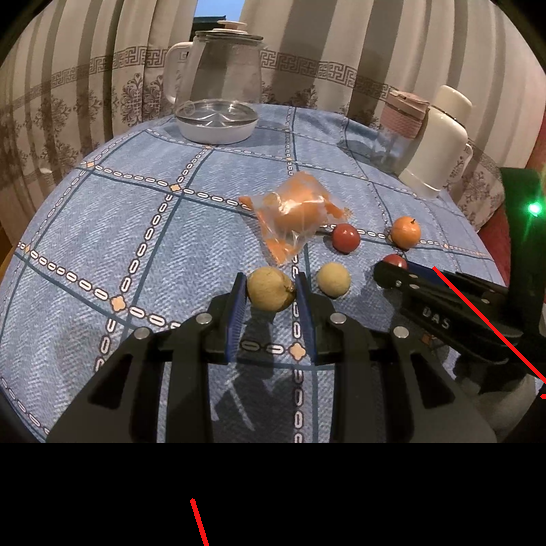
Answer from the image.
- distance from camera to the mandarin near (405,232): 206 millimetres
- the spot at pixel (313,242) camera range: 199 millimetres
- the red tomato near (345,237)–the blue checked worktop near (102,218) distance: 231 millimetres
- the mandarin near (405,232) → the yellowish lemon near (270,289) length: 184 millimetres
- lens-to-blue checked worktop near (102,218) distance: 149 millimetres
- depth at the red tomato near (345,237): 188 millimetres
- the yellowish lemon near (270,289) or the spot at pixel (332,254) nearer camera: The yellowish lemon near (270,289)
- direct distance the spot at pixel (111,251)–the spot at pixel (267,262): 131 millimetres
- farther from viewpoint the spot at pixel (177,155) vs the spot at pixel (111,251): The spot at pixel (177,155)
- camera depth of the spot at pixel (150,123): 326 millimetres
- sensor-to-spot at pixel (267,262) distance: 169 millimetres
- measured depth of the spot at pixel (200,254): 160 millimetres
